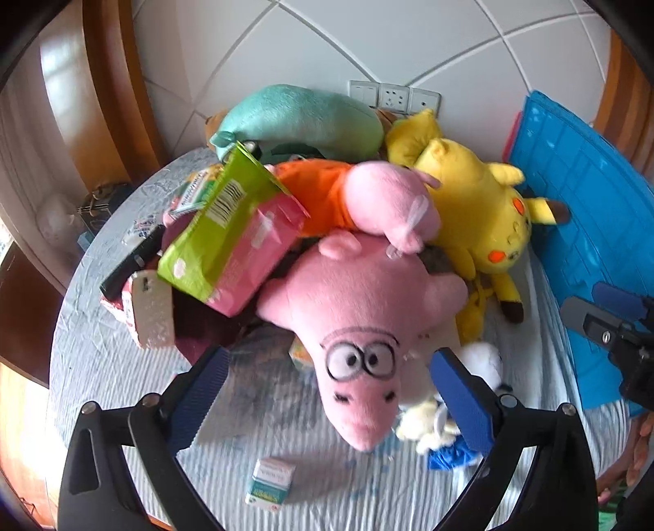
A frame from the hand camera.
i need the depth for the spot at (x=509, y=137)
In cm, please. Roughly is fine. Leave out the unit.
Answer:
55
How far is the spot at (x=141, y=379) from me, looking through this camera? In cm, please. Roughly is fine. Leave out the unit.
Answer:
27
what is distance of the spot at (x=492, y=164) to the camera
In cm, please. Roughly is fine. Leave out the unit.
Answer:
26
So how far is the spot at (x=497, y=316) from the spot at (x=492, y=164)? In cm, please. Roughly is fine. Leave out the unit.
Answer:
23
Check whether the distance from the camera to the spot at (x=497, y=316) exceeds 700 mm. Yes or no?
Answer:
no
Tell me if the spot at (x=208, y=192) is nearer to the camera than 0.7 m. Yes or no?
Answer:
yes
